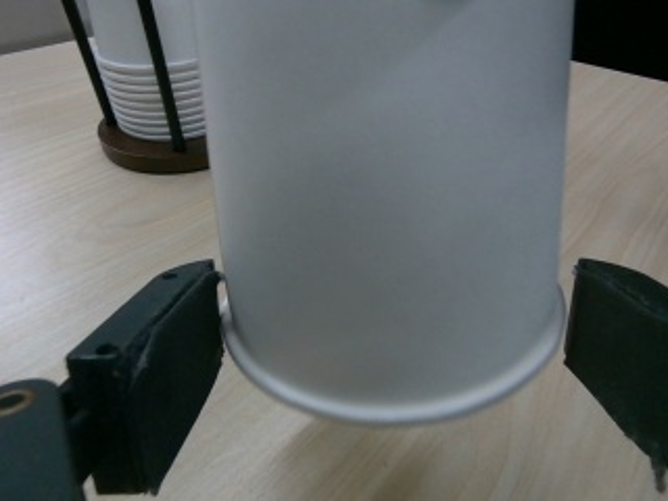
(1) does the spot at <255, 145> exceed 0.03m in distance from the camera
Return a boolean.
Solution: True
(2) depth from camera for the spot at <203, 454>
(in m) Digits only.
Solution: 0.141
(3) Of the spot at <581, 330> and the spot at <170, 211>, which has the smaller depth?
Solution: spot at <581, 330>
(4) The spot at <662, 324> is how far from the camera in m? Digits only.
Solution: 0.065
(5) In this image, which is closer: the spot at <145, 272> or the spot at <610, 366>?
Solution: spot at <610, 366>
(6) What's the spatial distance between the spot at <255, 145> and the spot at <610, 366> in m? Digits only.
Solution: 0.070
